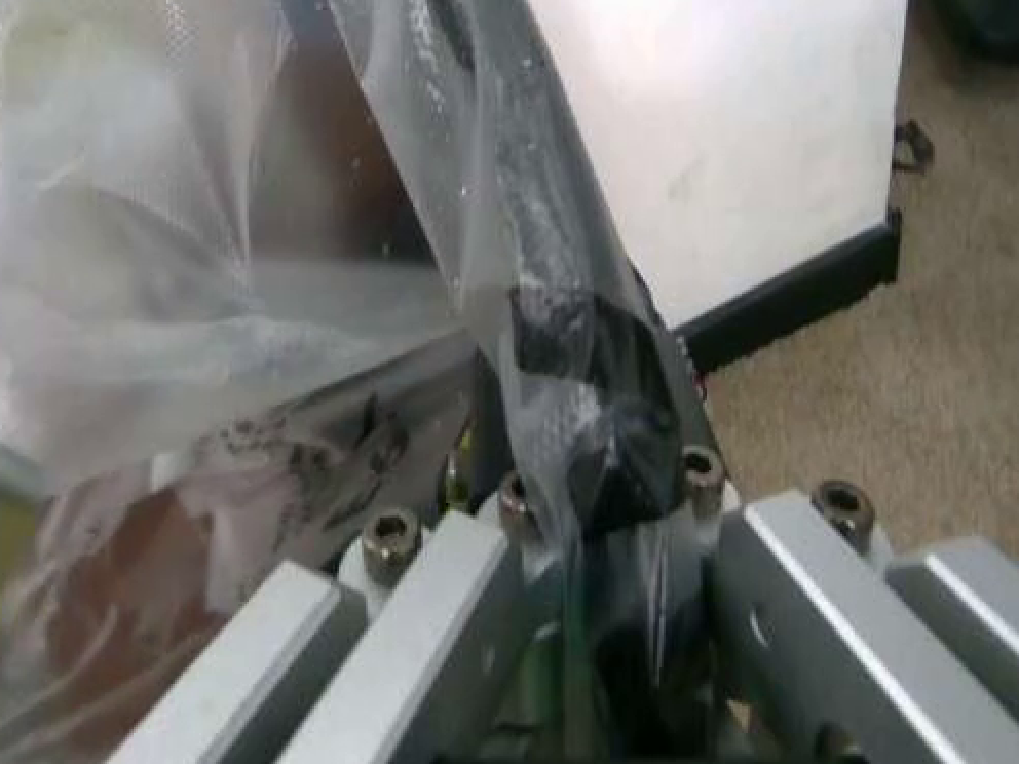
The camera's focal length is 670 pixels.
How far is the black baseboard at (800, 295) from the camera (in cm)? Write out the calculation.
True size ≈ 5.0 cm
Edges: (787, 271), (815, 321)
Apparent size = √((815 - 787)² + (321 - 271)²) = 57 px
Depth = focal length · true size / apparent size = 670 · 5.0 / 57 = 58.8 cm
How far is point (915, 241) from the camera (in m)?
0.597
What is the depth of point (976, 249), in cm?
57.5
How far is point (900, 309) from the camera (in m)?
0.563
